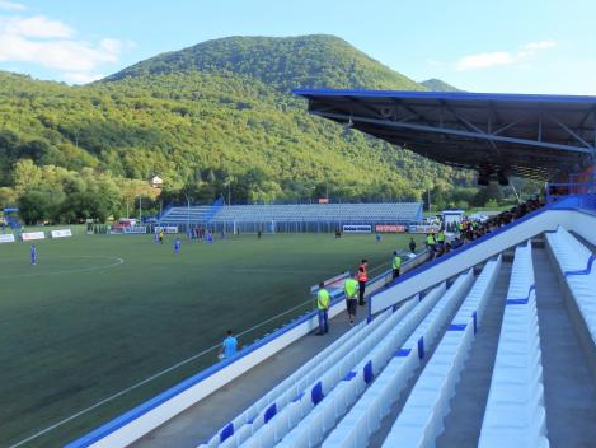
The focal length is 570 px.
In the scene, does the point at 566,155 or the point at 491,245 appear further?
the point at 566,155

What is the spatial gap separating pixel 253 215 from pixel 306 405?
66.3 meters

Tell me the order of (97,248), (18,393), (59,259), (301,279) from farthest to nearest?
(97,248) > (59,259) > (301,279) > (18,393)

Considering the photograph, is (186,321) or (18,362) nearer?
(18,362)

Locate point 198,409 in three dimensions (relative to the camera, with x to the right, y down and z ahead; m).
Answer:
(-1.45, 2.72, 8.50)

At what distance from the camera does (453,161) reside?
1284 inches

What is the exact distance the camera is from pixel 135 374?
1209 centimetres

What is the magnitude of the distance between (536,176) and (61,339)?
34.5 meters

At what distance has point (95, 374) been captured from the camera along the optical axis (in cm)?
1219

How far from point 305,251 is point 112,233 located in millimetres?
39509

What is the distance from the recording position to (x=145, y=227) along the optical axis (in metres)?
72.8

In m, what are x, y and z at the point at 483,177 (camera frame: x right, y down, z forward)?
(11.60, -2.90, 35.20)

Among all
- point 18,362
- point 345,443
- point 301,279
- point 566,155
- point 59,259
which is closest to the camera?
point 345,443

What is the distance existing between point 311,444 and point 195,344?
940 centimetres

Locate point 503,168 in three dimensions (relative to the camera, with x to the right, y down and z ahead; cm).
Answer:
(1281, -344, 3498)

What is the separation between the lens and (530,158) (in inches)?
1058

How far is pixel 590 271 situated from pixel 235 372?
5919mm

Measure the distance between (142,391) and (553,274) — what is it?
30.2 ft

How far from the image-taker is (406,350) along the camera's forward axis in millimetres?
7635

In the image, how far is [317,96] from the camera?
17.1 metres

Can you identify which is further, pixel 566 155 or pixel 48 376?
pixel 566 155

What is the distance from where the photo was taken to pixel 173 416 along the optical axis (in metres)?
8.16

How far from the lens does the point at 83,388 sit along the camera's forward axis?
11.3 meters
